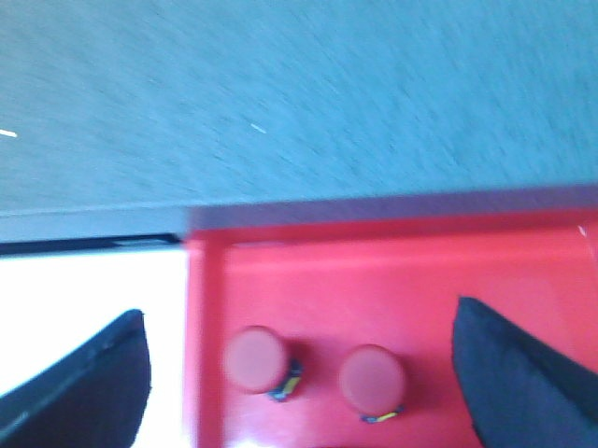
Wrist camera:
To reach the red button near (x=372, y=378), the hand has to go right.
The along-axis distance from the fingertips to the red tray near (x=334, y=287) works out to 21 centimeters.
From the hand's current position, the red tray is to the right.
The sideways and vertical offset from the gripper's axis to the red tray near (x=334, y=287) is 3 centimeters right and 11 centimeters down.
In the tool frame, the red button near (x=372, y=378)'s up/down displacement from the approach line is 10 centimeters down.
